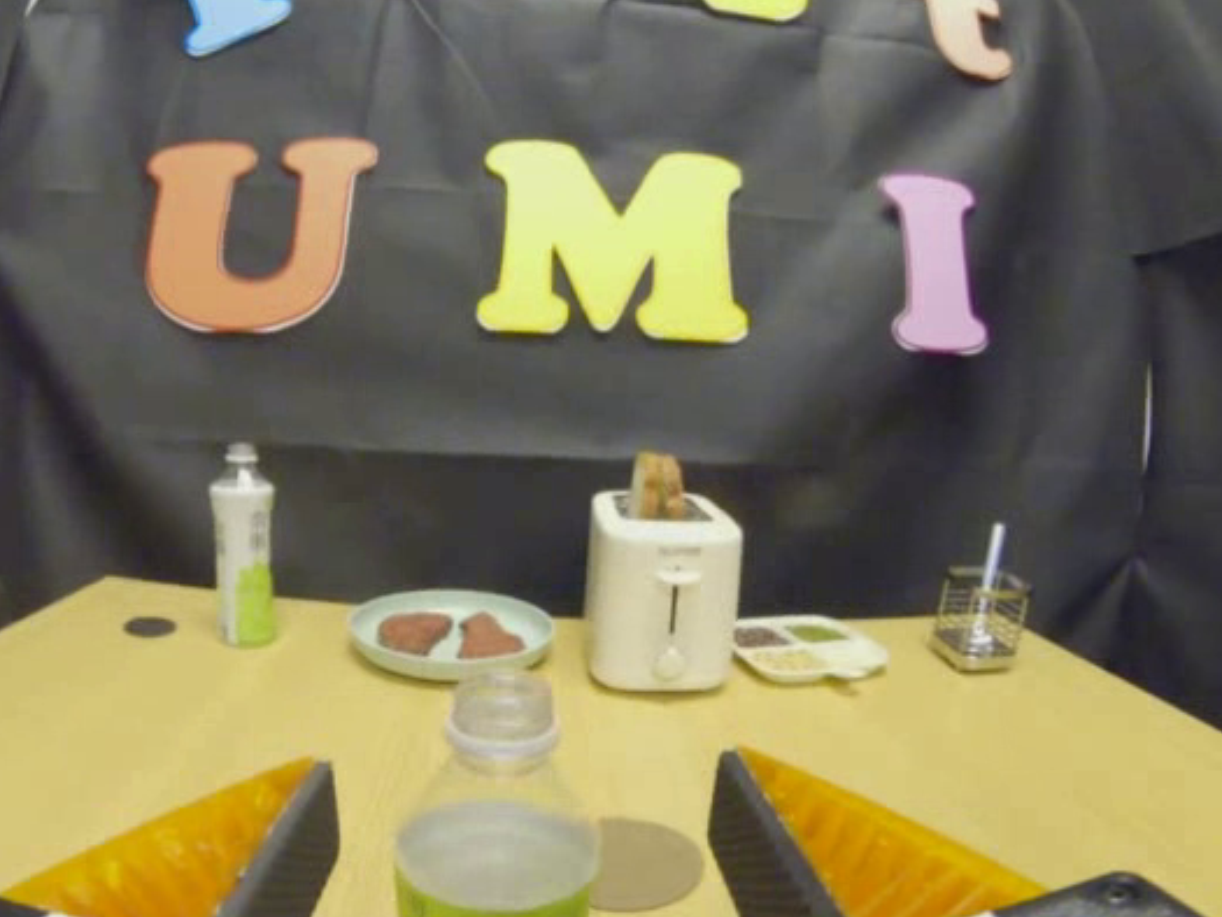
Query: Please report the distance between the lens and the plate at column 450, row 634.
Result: 736 millimetres
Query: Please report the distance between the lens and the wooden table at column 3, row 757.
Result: 355 millimetres
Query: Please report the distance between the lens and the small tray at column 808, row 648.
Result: 709 millimetres
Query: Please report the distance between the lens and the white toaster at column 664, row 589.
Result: 610 millimetres
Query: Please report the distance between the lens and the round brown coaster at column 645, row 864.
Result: 360 millimetres
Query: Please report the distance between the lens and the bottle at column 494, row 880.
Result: 164 millimetres
